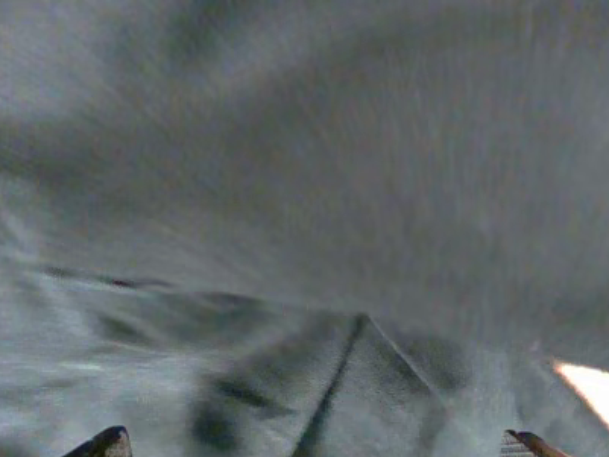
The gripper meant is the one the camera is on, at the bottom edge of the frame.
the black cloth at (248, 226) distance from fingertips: 50 mm
